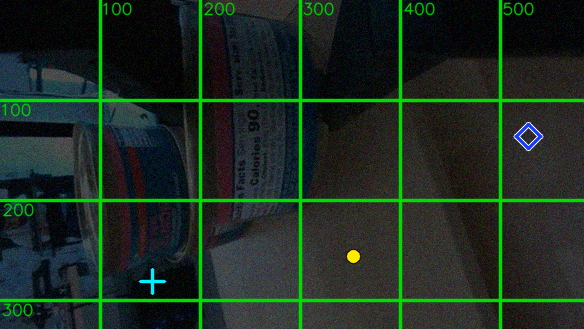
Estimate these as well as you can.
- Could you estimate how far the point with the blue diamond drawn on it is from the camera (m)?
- Approximately 0.127 m.
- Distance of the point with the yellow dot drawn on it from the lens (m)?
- Approximately 0.137 m.
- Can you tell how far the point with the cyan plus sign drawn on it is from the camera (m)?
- Approximately 2.206 m.
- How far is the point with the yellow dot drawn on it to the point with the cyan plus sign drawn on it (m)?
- Approximately 2.469 m.
